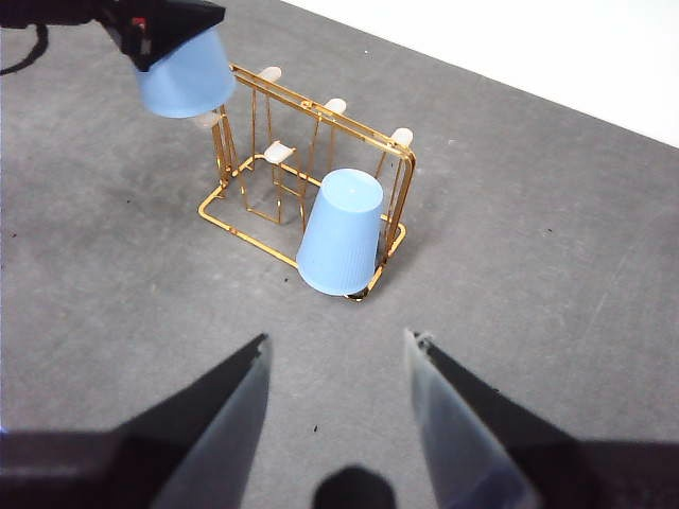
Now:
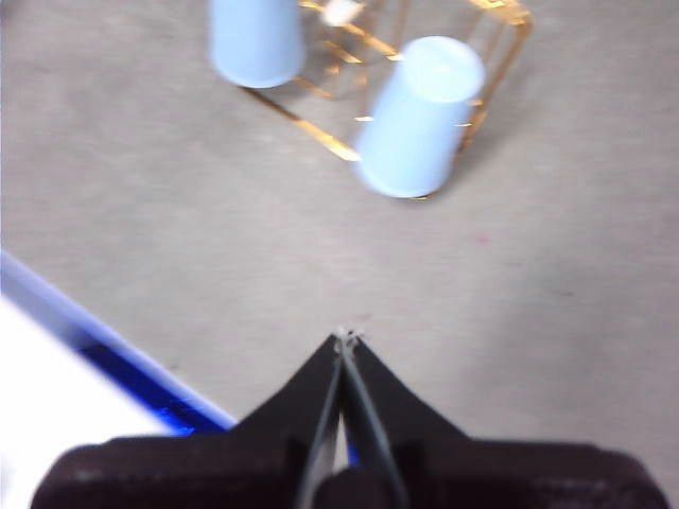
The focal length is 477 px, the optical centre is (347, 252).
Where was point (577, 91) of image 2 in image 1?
[479, 220]
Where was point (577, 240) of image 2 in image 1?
[499, 340]
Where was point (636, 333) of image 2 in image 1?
[565, 420]
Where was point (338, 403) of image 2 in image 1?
on the gripper
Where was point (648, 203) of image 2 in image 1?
[553, 304]
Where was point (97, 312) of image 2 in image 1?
hidden
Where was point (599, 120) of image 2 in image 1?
[501, 240]
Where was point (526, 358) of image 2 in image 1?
hidden
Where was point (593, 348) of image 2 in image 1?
hidden
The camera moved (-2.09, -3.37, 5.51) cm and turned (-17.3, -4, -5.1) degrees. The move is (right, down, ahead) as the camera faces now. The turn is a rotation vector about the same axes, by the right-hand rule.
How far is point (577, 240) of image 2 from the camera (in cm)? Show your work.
In image 1: (499, 340)
Lens distortion: small
With the camera's turn undone = (499, 340) rotated by (17.3, 4, 5.1) degrees = (532, 210)
Disparity in x = 532 - 577 = -45 px
Pixels from centre = 532 - 347 = 185 px
Depth = (focal length × move right - pixels from centre × move ahead) / disparity = (477 × (-2.09) - 185 × 5.51) / (-45) = (-996.93 - 1019.35) / (-45) = -2016.28 / (-45) = 44.8 cm
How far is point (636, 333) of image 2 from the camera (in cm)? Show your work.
In image 1: (565, 420)
Lens distortion: small
With the camera's turn undone = (565, 420) rotated by (17.3, 4, 5.1) degrees = (582, 292)
Disparity in x = 582 - 636 = -54 px
Pixels from centre = 582 - 347 = 235 px
Depth = (focal length × move right - pixels from centre × move ahead) / disparity = (477 × (-2.09) - 235 × 5.51) / (-54) = (-996.93 - 1294.85) / (-54) = -2291.78 / (-54) = 42.4 cm
